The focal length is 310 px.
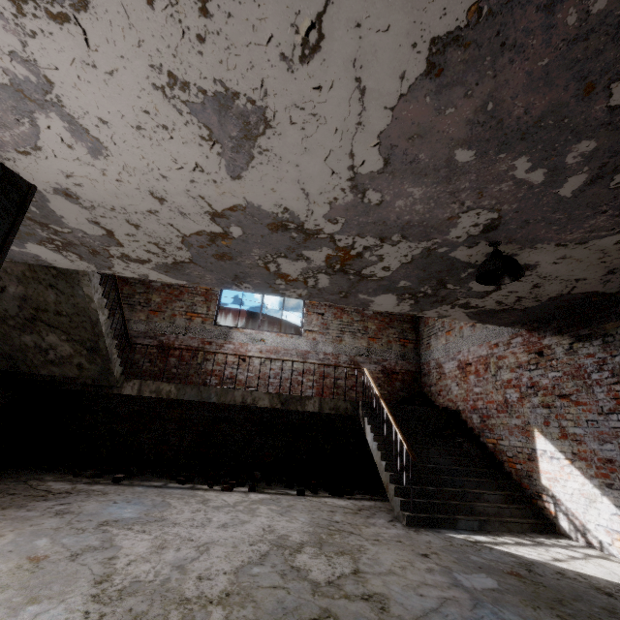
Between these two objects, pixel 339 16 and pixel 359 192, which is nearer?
pixel 339 16

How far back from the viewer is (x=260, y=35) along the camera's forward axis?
1.63m

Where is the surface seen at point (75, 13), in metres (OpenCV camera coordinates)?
(-1.22, -1.54, 1.61)

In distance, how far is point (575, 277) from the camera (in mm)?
3756

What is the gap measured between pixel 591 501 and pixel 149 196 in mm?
6700

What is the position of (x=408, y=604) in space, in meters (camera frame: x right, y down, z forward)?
(0.78, 2.34, 2.46)

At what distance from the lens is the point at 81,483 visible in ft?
16.7

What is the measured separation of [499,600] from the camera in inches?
105

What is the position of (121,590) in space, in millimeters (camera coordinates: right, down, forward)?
(-1408, 2096, 2316)

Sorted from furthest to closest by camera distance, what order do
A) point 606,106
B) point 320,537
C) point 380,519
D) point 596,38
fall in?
point 380,519 > point 320,537 > point 606,106 > point 596,38

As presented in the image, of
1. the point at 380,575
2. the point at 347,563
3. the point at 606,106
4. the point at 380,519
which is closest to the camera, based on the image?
the point at 606,106

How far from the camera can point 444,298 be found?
15.4 ft

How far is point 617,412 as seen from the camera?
4.10 metres

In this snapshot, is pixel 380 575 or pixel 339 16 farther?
pixel 380 575

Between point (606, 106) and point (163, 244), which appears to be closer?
point (606, 106)

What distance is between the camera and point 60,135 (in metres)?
2.37

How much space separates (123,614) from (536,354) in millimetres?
6348

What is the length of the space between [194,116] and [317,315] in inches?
297

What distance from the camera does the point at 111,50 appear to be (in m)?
1.77

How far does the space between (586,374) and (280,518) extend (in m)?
4.87

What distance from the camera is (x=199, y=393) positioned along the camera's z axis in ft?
22.2

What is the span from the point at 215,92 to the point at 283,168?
702 millimetres

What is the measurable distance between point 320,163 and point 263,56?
0.81m
